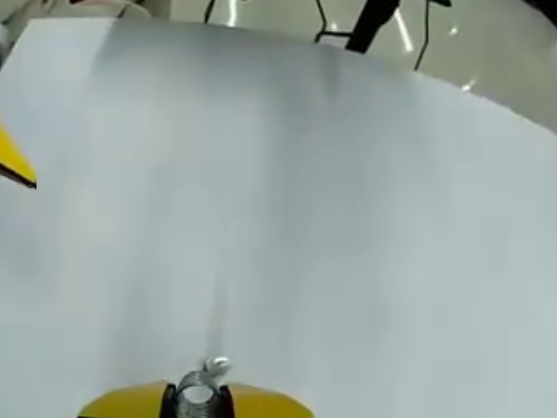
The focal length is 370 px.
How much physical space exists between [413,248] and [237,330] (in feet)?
0.555

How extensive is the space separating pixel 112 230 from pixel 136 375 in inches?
4.19

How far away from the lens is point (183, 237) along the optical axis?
0.261 m

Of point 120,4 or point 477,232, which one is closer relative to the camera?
point 477,232

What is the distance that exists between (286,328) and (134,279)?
113mm

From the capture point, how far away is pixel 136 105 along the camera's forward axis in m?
0.297

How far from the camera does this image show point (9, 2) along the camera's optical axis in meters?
0.458

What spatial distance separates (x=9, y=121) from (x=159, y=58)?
15.6 cm

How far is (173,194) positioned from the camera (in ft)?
0.894

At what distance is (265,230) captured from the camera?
280 mm

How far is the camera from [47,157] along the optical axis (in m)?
0.257

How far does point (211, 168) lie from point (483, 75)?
224.0 centimetres

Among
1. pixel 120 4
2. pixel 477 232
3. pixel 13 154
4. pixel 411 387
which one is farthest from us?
pixel 120 4

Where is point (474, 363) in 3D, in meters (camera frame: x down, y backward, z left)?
(0.134, -0.285, -0.189)

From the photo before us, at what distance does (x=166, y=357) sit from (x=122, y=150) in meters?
0.166

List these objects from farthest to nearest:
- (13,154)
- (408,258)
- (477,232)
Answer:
(477,232), (408,258), (13,154)

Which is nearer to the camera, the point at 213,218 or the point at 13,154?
the point at 13,154

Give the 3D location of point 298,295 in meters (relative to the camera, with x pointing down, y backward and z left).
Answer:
(0.063, -0.267, -0.016)

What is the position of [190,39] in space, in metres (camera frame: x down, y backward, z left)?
(-0.177, -0.346, 0.083)

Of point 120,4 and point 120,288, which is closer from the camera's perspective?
point 120,288

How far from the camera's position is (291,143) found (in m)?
0.320

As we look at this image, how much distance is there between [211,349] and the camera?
235 millimetres

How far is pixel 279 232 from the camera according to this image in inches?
11.12
